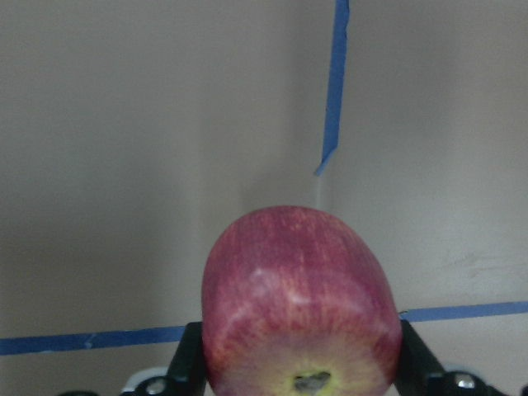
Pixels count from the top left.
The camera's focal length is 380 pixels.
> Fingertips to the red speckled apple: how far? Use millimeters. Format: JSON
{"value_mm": 42}
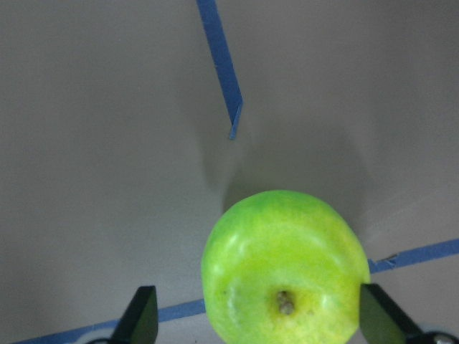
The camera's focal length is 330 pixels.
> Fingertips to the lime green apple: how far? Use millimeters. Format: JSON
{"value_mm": 26}
